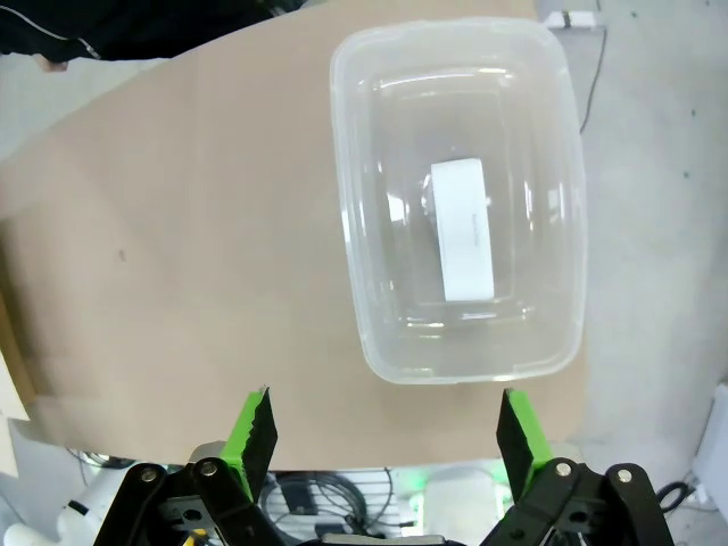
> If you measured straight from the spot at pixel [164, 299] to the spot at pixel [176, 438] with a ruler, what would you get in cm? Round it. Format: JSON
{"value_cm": 24}
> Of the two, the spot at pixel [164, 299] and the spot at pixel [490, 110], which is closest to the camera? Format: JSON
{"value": "spot at pixel [490, 110]"}
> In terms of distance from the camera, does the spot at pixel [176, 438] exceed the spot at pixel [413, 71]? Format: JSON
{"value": true}
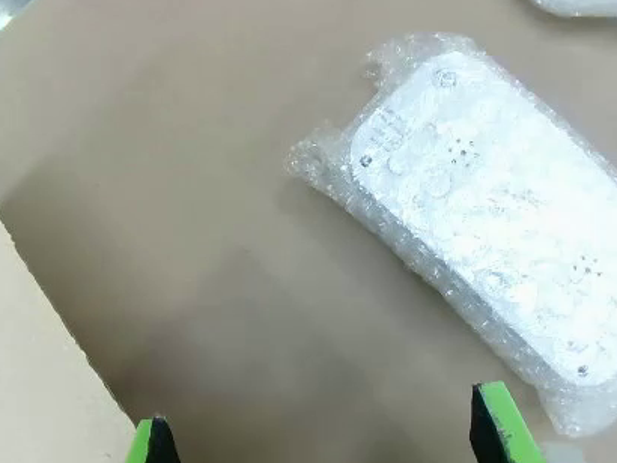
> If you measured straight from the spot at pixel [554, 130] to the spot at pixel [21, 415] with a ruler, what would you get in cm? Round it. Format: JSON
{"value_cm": 21}
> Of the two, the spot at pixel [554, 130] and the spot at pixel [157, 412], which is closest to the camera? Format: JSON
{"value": "spot at pixel [554, 130]"}
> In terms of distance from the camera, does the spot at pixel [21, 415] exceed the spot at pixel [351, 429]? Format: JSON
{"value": false}
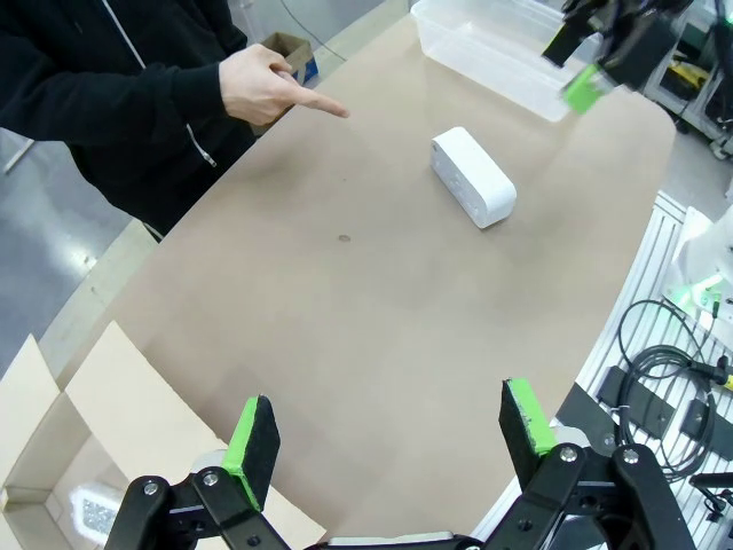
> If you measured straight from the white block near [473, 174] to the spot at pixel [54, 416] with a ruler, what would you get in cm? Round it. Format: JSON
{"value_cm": 64}
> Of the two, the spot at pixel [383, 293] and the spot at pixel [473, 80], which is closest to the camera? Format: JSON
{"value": "spot at pixel [383, 293]"}
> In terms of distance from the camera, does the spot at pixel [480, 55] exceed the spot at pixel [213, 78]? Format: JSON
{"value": true}
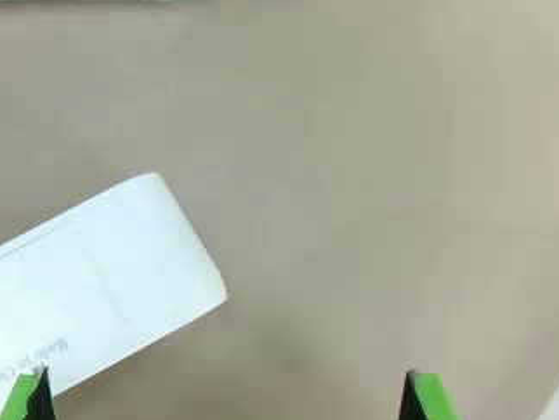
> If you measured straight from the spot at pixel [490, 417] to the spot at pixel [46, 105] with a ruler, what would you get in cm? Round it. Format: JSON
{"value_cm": 24}
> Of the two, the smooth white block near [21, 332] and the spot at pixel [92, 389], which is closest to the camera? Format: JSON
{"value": "smooth white block near [21, 332]"}
